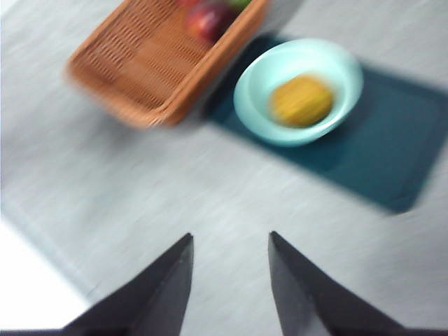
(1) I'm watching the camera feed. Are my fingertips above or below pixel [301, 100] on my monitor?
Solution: The fingertips appear below pixel [301, 100] in the image.
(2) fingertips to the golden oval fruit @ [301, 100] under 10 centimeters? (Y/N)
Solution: N
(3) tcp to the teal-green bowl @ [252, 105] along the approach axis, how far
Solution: Roughly 26.1 centimeters ahead of the tips.
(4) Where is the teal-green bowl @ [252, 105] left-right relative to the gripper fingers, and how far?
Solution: Maybe 2.6 centimeters right.
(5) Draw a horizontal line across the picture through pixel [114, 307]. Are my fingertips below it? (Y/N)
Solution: N.
